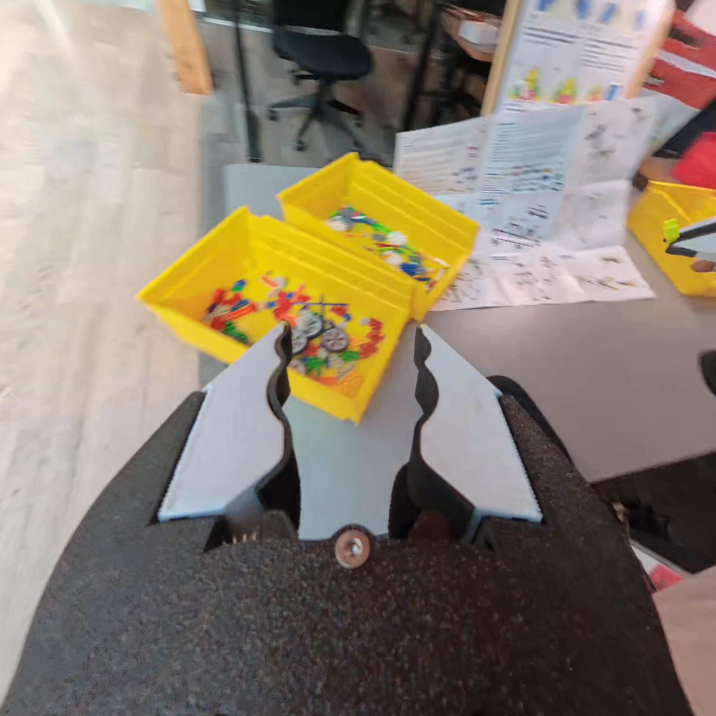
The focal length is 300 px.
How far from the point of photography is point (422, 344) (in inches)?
4.91

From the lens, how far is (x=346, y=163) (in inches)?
22.70

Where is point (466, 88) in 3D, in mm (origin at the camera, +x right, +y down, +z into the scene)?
(916, -2268, 2533)

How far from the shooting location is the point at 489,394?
9.3 centimetres

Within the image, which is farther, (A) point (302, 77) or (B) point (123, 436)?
(A) point (302, 77)

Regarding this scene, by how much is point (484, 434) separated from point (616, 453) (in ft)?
1.835

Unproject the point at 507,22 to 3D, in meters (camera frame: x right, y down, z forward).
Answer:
(0.239, -0.537, 0.481)

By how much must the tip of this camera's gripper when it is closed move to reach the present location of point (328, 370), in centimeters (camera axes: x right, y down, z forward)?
(-4.4, 3.2, 29.1)

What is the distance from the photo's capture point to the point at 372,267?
1.435 feet

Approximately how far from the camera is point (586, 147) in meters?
0.618

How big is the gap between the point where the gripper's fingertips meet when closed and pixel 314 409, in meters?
0.289

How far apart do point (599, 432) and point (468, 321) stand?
274 mm

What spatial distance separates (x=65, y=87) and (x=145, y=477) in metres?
2.930

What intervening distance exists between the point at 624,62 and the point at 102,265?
5.642 feet

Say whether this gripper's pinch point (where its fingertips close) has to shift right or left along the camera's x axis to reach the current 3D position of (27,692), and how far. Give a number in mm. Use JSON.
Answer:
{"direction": "left", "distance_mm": 44}

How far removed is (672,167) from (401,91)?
2.600m

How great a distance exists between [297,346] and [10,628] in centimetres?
103.7

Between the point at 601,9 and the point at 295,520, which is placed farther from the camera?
the point at 601,9

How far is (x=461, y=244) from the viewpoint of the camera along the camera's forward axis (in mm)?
570

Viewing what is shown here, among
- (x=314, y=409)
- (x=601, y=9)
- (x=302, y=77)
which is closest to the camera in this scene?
(x=314, y=409)

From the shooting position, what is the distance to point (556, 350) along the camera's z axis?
0.558 metres

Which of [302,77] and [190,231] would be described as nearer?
[190,231]

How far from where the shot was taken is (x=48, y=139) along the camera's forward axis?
1.556 meters

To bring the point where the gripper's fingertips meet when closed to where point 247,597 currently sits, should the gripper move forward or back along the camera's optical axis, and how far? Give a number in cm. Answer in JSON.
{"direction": "back", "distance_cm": 10.7}

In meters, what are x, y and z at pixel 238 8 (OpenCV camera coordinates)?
(-0.568, -1.657, 1.424)

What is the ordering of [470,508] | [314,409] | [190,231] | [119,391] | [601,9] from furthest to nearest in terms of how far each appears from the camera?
[190,231] → [119,391] → [601,9] → [314,409] → [470,508]

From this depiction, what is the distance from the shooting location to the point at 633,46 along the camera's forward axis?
55.4 centimetres
